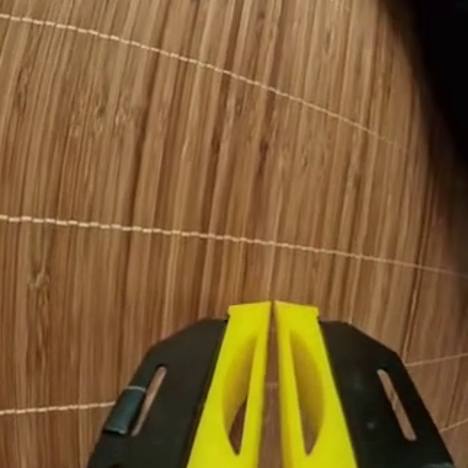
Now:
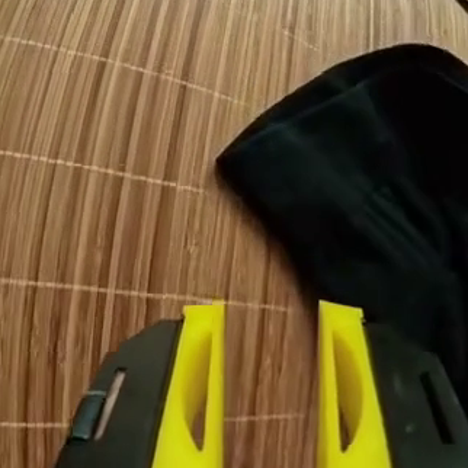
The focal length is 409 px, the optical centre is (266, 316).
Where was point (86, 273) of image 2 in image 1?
out of view
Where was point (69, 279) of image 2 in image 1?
out of view
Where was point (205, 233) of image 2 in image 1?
out of view
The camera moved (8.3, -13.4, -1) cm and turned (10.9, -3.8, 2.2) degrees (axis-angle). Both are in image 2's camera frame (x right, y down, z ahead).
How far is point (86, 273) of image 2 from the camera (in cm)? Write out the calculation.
Match in image 1: out of view, so can't triangulate
Depth by eye ≈ 19.7 cm
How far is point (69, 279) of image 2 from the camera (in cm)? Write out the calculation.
Match in image 1: out of view, so can't triangulate
Depth by eye ≈ 19.2 cm
